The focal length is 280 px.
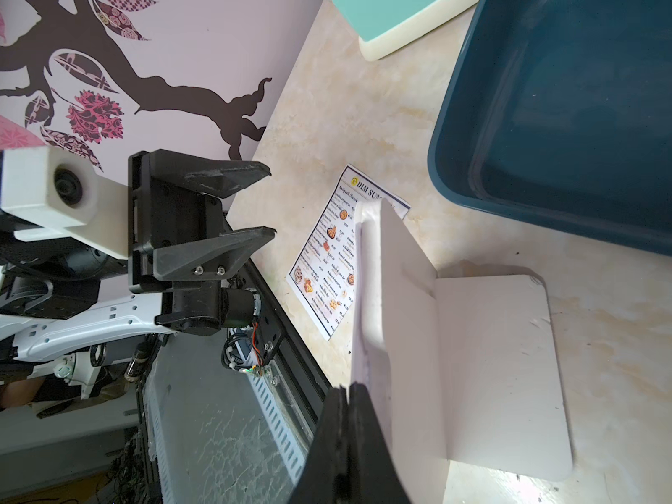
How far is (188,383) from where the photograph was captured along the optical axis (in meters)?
0.667

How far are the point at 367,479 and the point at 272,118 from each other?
0.688 metres

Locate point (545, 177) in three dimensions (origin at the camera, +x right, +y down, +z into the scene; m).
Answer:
(0.197, -0.066, 0.254)

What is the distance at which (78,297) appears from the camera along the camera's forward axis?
283 mm

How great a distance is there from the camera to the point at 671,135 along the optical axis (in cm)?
20.1

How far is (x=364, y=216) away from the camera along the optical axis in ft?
0.406

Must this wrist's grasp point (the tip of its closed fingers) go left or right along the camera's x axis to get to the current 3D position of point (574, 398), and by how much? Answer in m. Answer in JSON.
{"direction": "right", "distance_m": 0.184}

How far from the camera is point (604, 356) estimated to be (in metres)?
0.210

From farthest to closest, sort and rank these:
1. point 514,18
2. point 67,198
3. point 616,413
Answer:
point 514,18 → point 616,413 → point 67,198

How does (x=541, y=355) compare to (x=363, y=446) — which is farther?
(x=541, y=355)

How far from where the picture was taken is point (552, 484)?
0.221 meters

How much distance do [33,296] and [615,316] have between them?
0.494 meters

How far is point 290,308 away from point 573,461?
1.226 ft

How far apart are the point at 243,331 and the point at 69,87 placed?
49.7 cm

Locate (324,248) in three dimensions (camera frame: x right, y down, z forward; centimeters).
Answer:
(-1.8, -0.6, 44.8)

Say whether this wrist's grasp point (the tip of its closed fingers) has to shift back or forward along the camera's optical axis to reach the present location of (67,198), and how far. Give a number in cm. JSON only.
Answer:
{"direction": "forward", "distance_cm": 5.7}

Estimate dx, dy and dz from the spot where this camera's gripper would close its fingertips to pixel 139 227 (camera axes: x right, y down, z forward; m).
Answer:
(-0.146, -0.065, 0.113)

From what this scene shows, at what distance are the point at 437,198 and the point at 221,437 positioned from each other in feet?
1.773

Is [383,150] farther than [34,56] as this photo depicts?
No

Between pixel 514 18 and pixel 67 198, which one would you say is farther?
pixel 514 18

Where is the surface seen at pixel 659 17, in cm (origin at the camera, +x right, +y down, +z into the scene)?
(26.9, -18.1, 21.5)

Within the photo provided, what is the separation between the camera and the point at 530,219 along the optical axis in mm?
208

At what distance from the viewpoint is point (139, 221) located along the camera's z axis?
0.690ft

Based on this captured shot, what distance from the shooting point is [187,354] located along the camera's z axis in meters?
0.701

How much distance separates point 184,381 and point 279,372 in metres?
0.356

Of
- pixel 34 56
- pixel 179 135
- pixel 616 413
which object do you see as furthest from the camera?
pixel 179 135

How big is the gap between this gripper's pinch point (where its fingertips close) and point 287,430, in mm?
387
